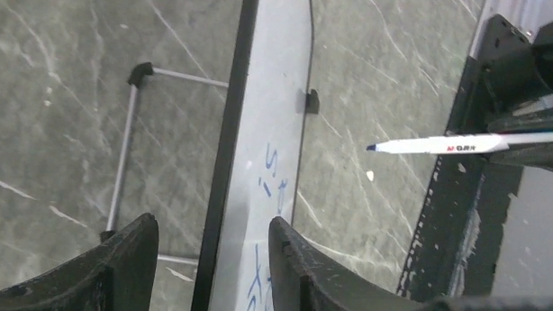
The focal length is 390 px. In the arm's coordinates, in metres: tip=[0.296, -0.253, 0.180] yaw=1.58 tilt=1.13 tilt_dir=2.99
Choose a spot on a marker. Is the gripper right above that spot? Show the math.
Marker: pixel (475, 143)
Where the gripper would land: (212, 222)
Error right in the picture ≈ 0.149 m
Error up in the picture ≈ 0.051 m
Picture right, in the arm's axes = (cos(yaw), sin(yaw)) = (cos(1.58), sin(1.58)) = (-0.009, 1.000)
Picture up, in the arm's axes = (-sin(yaw), cos(yaw)) = (-1.000, -0.009)
Move = error right × picture right + error up × picture up = 0.149 × (-0.009, 1.000) + 0.051 × (-1.000, -0.009) = (-0.052, 0.149) m
New position = tip + move = (0.296, -0.253) + (-0.052, 0.149) = (0.244, -0.104) m
Length of the move = √((-0.052)² + 0.149²) = 0.158 m
Lined up (within 0.02 m)? 0.158 ≥ 0.02, so no
